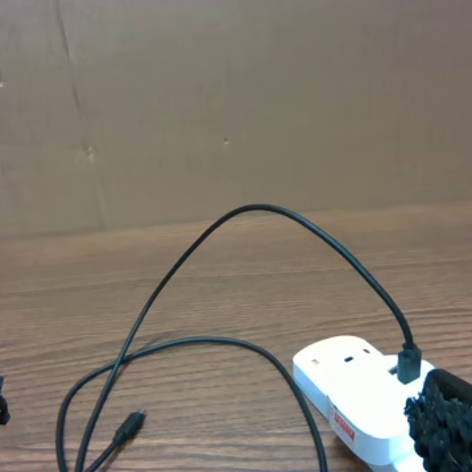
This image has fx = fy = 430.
Prompt: fingertips to the white adapter, forward component along the gripper's axis only? (Unit: centimetres) A rough figure will do. Don't use digits.
Response: Fifteen centimetres

Prompt: From the jaws, how far left or right is the white adapter? (Unit: centimetres) A rough figure will do. Don't use digits.
Response: Nine centimetres right

